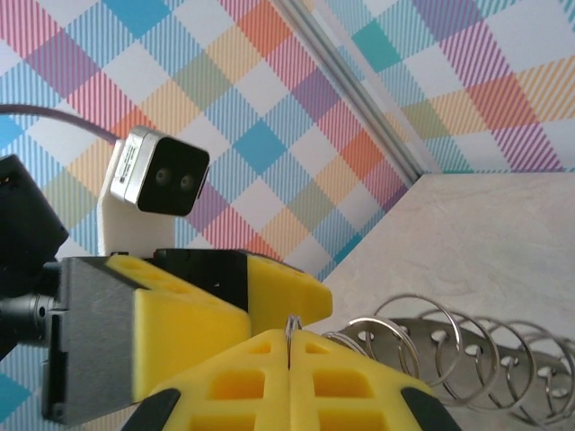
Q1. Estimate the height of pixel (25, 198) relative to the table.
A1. 16.4 in

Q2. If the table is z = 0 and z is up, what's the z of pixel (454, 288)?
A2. 0.0 in

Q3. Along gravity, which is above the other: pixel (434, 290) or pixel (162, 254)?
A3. pixel (162, 254)

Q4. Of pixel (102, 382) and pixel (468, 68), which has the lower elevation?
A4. pixel (468, 68)

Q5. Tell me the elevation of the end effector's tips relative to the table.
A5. 12.6 in

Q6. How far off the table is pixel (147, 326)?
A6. 13.5 in

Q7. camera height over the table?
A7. 14.6 in

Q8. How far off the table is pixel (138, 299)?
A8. 13.8 in

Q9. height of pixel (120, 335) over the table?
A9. 13.6 in

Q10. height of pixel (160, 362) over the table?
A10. 13.1 in

